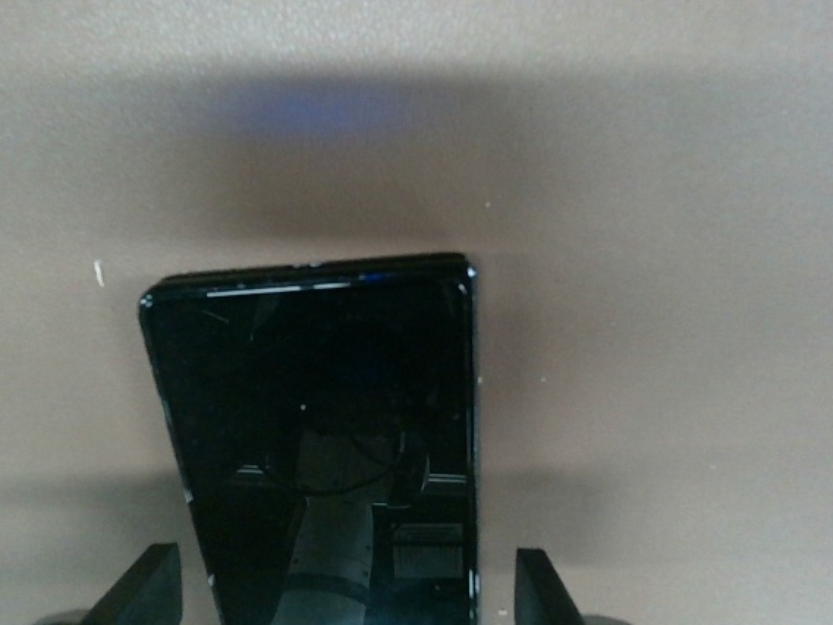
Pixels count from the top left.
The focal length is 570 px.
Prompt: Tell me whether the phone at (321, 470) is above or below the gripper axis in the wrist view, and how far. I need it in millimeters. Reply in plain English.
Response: Offset is 36mm up.

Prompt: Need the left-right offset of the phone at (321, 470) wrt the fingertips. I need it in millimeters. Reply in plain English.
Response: Should be 6mm left.

